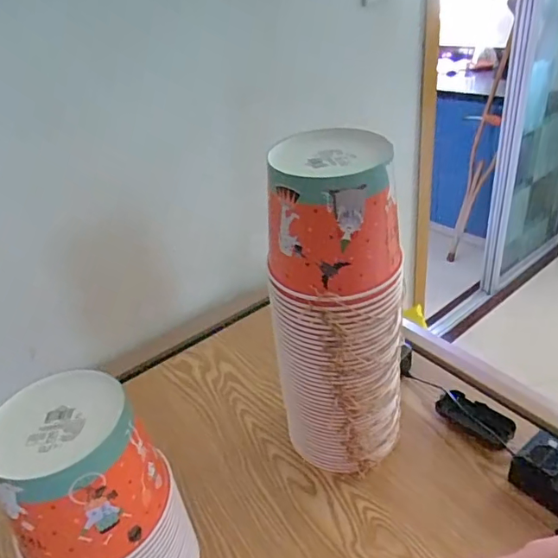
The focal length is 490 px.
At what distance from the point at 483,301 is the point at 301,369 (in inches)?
69.45

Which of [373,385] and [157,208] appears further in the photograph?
[157,208]

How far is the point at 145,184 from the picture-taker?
31.26 inches

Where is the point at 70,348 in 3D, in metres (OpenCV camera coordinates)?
(-0.371, 0.124, 0.865)

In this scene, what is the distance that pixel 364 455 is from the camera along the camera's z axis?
2.182 ft

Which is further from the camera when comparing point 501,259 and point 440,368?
point 501,259

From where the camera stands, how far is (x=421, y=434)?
0.718 meters

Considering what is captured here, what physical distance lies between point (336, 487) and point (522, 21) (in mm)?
1858

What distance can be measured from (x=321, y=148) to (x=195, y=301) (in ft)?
1.650

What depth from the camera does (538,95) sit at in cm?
198.8

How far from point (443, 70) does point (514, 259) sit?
99.4cm

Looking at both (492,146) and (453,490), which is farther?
(492,146)

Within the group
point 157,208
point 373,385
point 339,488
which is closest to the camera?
point 373,385

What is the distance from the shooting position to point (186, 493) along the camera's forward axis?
2.260 ft

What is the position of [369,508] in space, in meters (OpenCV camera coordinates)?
(0.118, 0.300, 0.637)

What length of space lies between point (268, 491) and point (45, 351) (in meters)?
0.462

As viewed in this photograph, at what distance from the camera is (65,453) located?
0.427 metres

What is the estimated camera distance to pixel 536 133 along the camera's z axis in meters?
2.059

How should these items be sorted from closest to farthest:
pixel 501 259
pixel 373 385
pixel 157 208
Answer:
pixel 373 385
pixel 157 208
pixel 501 259

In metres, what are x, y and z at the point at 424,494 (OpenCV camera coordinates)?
(0.194, 0.287, 0.647)

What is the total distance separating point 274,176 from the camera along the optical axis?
0.487 m

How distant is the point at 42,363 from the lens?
86.1cm

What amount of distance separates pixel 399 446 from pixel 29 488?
1.598ft
